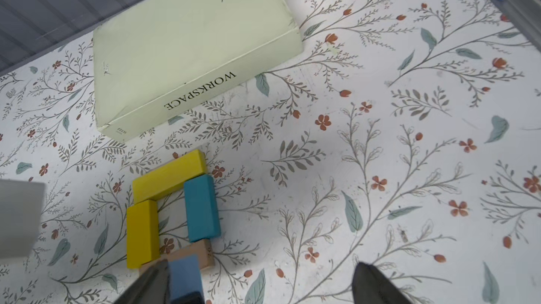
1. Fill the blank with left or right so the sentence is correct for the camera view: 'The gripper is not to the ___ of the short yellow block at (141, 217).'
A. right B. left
B
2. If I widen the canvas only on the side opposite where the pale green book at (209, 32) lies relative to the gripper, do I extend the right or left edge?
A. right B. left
A
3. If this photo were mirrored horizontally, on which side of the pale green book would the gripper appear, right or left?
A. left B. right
A
